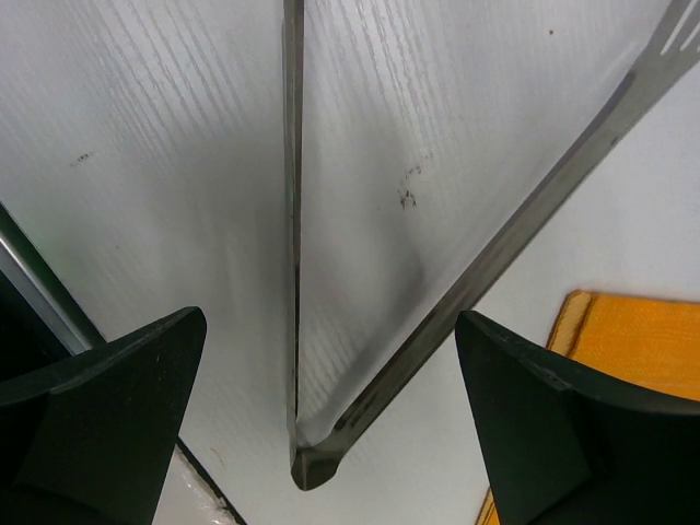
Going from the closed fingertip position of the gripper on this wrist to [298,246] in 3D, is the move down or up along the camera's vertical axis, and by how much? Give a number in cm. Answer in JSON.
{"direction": "up", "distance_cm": 2.6}

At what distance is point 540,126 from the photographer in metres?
0.159

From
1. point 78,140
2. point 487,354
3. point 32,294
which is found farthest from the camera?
point 32,294

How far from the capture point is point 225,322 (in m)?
0.179

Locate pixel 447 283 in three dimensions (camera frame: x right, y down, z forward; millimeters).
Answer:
(44, 6, 183)

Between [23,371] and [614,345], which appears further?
[614,345]

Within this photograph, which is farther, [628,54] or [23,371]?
[23,371]

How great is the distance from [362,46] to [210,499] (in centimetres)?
22.3

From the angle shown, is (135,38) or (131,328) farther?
(131,328)

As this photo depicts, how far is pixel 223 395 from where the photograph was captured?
0.637 feet

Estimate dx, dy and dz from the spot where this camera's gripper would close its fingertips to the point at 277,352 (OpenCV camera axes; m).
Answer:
(-0.025, 0.020, 0.038)

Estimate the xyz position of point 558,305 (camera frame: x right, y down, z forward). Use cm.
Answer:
(9.7, 1.7, 19.4)

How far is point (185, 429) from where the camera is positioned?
0.200 meters

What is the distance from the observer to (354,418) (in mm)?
208

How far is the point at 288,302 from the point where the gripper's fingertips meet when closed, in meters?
0.034

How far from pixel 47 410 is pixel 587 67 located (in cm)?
18.7

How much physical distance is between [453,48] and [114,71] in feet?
0.368

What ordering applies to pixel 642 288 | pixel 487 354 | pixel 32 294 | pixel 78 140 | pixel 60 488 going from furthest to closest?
pixel 642 288 → pixel 32 294 → pixel 78 140 → pixel 487 354 → pixel 60 488

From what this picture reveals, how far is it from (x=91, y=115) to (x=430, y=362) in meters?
0.167

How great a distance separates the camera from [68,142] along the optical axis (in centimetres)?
14.3

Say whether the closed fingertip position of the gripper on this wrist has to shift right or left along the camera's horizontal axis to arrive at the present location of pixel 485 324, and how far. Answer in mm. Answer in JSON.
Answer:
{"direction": "right", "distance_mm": 47}

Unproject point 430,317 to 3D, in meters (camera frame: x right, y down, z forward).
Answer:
(0.037, 0.021, 0.189)

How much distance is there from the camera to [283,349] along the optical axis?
187mm

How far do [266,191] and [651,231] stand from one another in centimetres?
16.4

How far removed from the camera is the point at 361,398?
8.03 inches

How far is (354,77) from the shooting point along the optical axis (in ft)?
0.476

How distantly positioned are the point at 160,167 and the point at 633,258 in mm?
199
